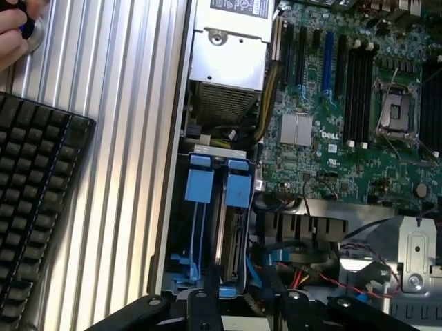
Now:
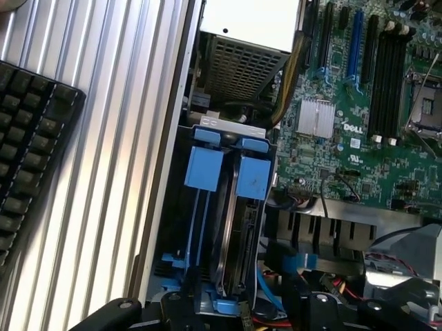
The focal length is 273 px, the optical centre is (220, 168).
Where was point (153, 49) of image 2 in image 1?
[151, 77]
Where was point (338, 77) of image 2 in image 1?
[314, 91]
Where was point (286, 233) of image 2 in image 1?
[272, 231]
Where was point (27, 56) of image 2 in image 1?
[43, 92]
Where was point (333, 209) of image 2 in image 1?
[316, 207]
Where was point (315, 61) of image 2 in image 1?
[293, 79]
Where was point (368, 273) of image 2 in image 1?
[342, 260]
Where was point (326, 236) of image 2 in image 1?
[306, 232]
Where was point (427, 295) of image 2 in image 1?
[382, 274]
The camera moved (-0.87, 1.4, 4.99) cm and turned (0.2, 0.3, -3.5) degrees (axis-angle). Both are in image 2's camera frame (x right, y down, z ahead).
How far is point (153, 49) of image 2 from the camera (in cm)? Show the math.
In image 1: (151, 77)
Lens distortion: small
Corrected for the turn = (151, 77) rotated by (-0.2, -0.3, 3.5) degrees = (155, 74)
Shift in y = 74 - 49 = 25 px
Pixels from centre = 74 - 168 = -94 px
Depth = (focal length * move down - pixels from centre * move ahead) / shift = (273 * 1.4 - (-94) * 4.99) / 25 = (382.2 - (-469.06)) / 25 = 851.26 / 25 = 34.1 cm
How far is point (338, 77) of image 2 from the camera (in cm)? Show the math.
In image 1: (314, 91)
Lens distortion: small
Corrected for the turn = (314, 91) rotated by (-0.2, -0.3, 3.5) degrees = (317, 98)
Shift in x = 317 - 338 = -21 px
Pixels from centre = 317 - 220 = 97 px
Depth = (focal length * move right - pixels from centre * move ahead) / shift = (273 * (-0.87) - 97 * 4.99) / (-21) = (-237.51 - 484.03) / (-21) = -721.54 / (-21) = 34.4 cm
